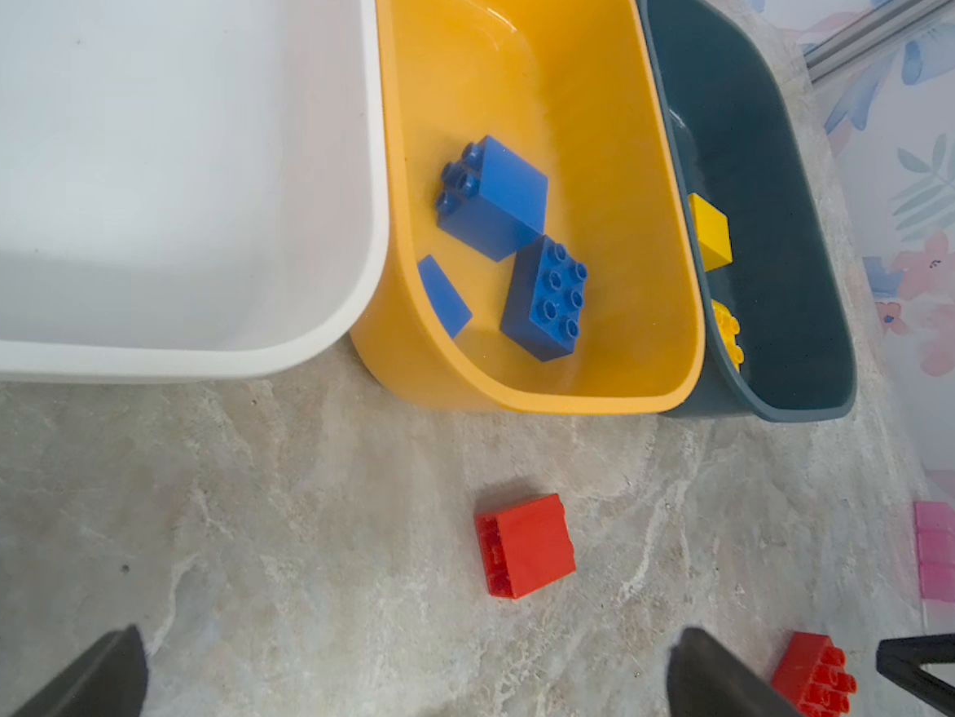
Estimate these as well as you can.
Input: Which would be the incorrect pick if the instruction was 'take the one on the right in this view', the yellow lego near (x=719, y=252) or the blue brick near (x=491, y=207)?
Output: The blue brick
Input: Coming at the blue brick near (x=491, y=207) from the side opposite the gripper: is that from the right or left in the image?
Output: Right
